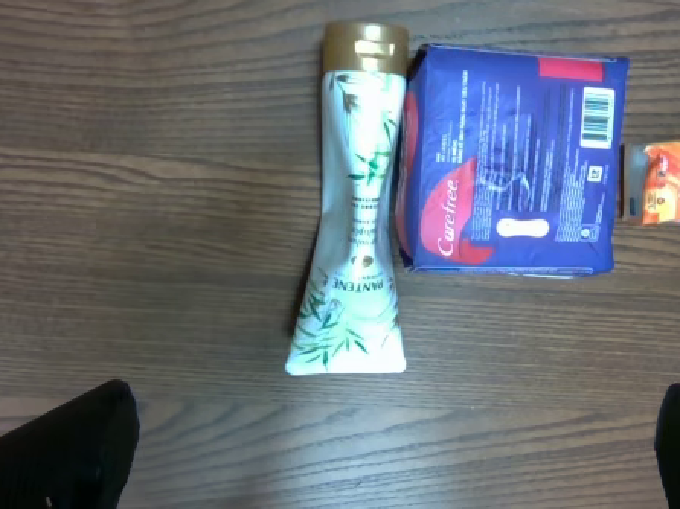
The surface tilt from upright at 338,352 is 68°.
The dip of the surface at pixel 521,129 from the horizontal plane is 1°.
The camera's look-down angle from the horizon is 79°.
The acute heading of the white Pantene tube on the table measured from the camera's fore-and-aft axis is 2°.
